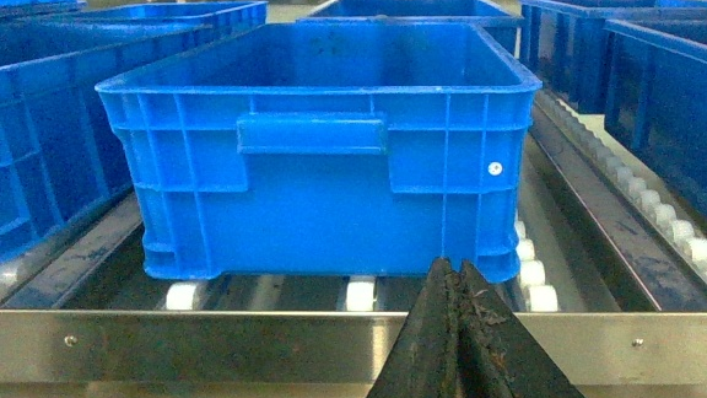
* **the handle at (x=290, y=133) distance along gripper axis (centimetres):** 22.8
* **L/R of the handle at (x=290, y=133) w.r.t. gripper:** left
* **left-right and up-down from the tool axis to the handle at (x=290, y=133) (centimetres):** 8.9 left; 7.9 down
